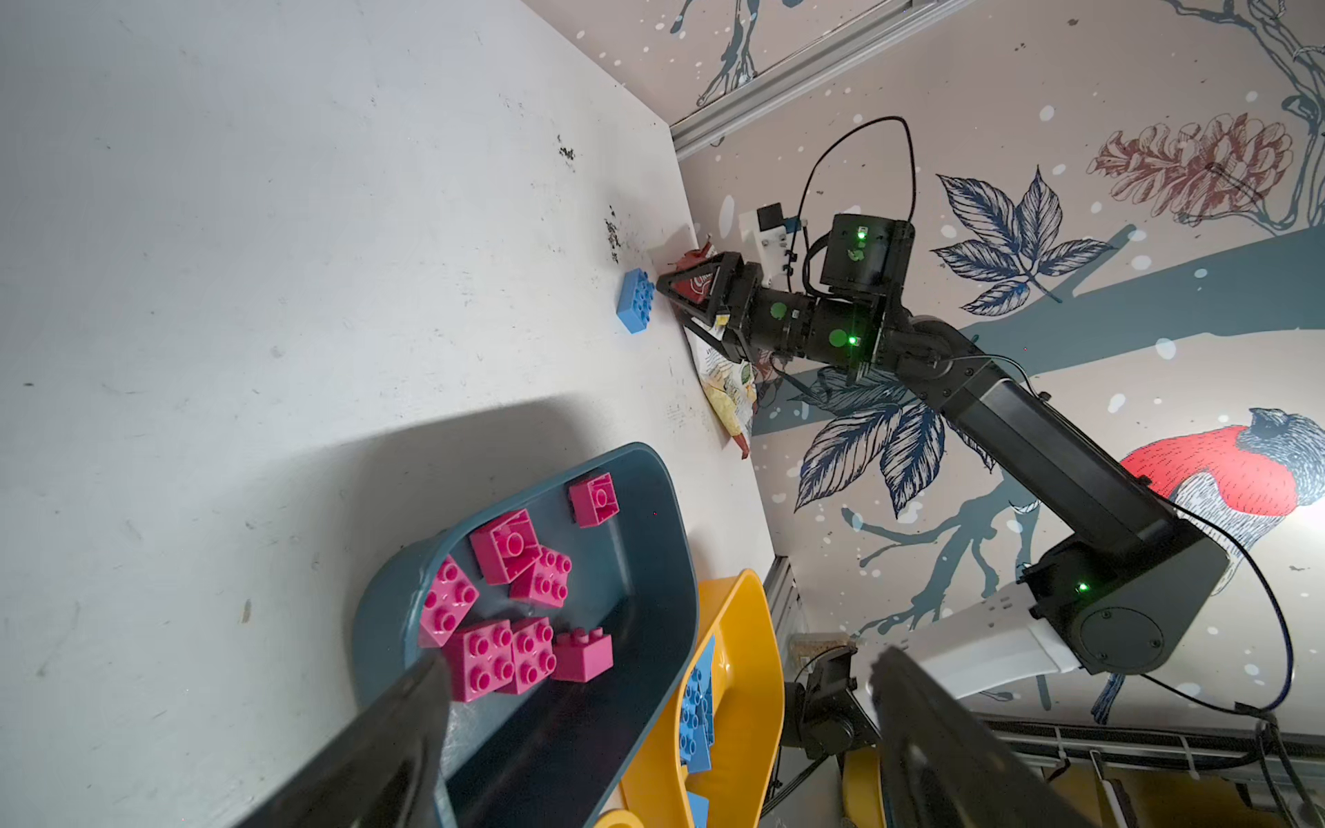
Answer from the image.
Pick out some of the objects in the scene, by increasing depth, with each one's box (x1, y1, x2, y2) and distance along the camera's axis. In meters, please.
1. pink toy brick: [418, 556, 478, 648]; 0.246 m
2. pink toy brick: [442, 620, 515, 702]; 0.251 m
3. pink toy brick: [469, 509, 539, 585]; 0.279 m
4. pink toy brick: [498, 618, 557, 694]; 0.284 m
5. dark teal plastic bin: [353, 443, 698, 828]; 0.284 m
6. pink toy brick: [509, 547, 572, 609]; 0.301 m
7. pink toy brick: [552, 628, 613, 683]; 0.306 m
8. pink toy brick: [569, 473, 619, 528]; 0.363 m

